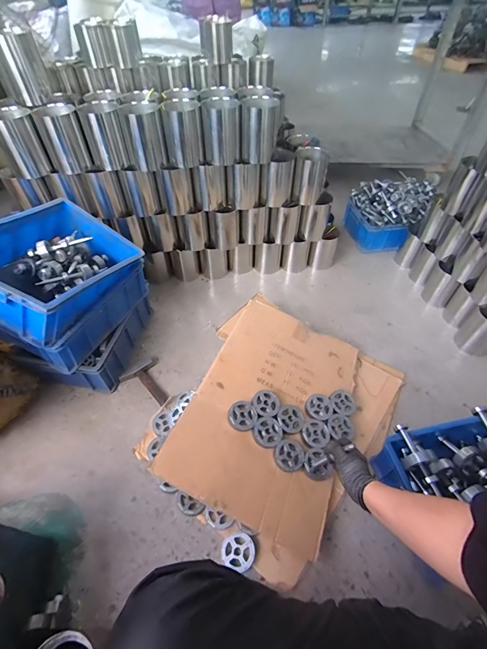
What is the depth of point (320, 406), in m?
0.927
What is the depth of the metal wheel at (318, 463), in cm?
84.2
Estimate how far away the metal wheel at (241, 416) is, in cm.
86.6
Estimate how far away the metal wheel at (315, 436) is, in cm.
88.6
